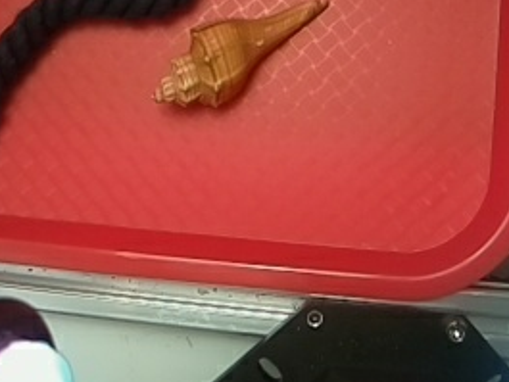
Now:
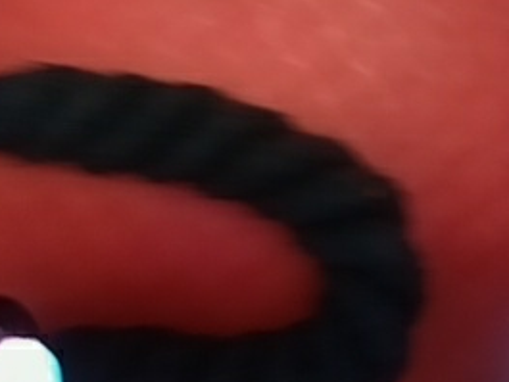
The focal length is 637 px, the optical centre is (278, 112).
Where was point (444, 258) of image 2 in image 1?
out of view
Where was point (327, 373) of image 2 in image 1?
out of view
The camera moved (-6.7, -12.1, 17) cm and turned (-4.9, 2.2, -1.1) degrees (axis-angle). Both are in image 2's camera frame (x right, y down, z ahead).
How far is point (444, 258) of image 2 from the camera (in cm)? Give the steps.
Same point in image 1: out of view, so can't triangulate
Estimated depth: about 11.3 cm
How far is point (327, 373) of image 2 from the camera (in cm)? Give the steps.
Same point in image 1: out of view, so can't triangulate
Estimated depth: about 9.8 cm
